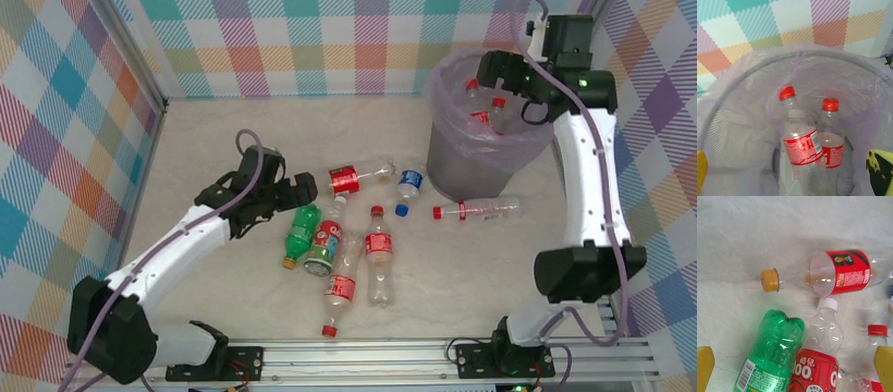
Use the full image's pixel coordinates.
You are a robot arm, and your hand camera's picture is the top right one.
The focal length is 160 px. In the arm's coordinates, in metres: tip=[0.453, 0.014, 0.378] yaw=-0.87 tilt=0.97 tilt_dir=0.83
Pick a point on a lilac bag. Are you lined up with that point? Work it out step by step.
Lilac bag: at (882, 102)
Going straight down, the gripper lands at: (808, 176)
Offset right in the picture ~ 0.104 m
Offset up in the picture ~ 0.075 m
Picture right, in the arm's axes = (cos(yaw), sin(yaw)) = (cos(-0.87), sin(-0.87)) = (0.645, -0.764)
Picture up, in the arm's axes = (-sin(yaw), cos(yaw)) = (0.764, 0.645)
Move = offset right * picture right + offset up * picture up = 0.104 * (0.645, -0.764) + 0.075 * (0.764, 0.645) = (0.124, -0.031) m
Target = tip + move = (0.453, 0.014) + (0.124, -0.031) = (0.577, -0.017) m
Length of the move = sqrt(0.124**2 + (-0.031)**2) = 0.128 m
Lined up (within 0.02 m)? 0.128 >= 0.02, so no
